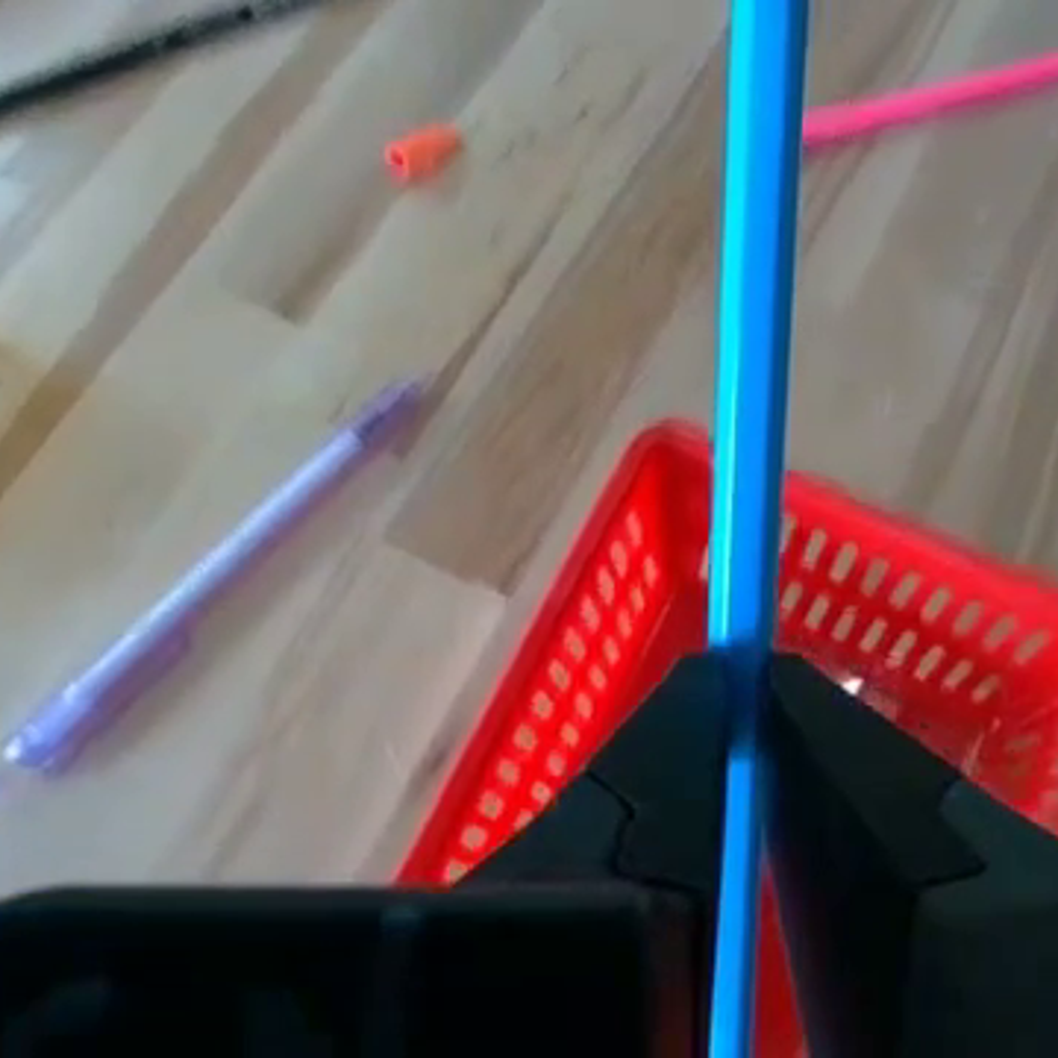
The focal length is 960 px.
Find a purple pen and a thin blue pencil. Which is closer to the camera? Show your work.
Purple pen: at (201, 595), depth ≈ 23.9 cm
Thin blue pencil: at (756, 324), depth ≈ 9.2 cm
Comparison: 9.2 < 23.9
Answer: thin blue pencil
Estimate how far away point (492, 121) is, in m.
0.292
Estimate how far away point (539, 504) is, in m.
0.248
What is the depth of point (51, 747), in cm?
22.3
